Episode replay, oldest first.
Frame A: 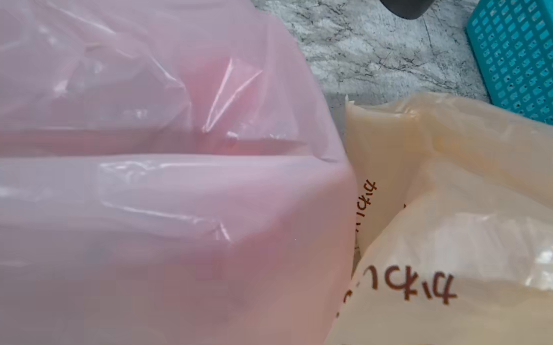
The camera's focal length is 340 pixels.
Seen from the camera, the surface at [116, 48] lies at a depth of 11.3 cm.
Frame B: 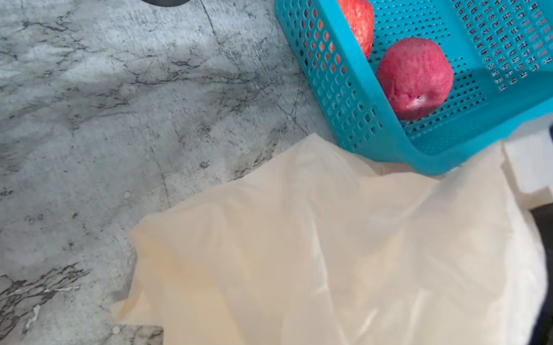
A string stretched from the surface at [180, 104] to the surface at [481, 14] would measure 41.5 cm.
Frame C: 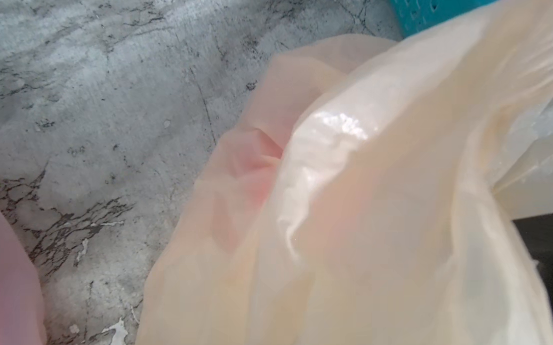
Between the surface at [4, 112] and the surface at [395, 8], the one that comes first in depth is the surface at [4, 112].
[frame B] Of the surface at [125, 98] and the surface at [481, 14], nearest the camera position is the surface at [125, 98].
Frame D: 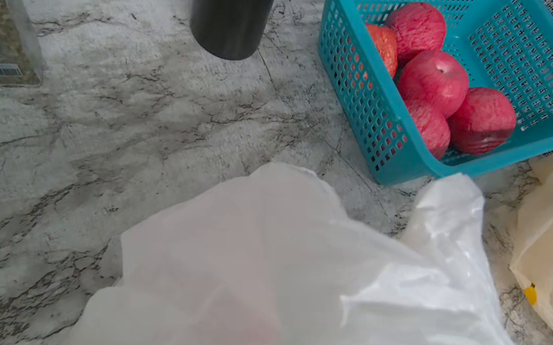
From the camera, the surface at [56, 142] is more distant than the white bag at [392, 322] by 21.3 cm.
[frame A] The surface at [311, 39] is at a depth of 33.1 cm.
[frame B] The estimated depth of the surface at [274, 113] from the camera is 31.8 cm.
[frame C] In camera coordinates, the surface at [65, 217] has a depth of 20.7 cm.
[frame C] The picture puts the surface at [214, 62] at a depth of 23.4 cm.
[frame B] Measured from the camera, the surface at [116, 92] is 27.0 cm away.
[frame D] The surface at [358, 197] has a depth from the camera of 35.4 cm.
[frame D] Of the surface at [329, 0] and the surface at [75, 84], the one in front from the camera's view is the surface at [75, 84].
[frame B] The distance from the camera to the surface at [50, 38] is 26.5 cm.
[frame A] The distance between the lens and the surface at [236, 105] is 13.6 cm.
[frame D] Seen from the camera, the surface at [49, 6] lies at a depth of 32.5 cm.
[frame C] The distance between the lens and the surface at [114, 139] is 21.8 cm.
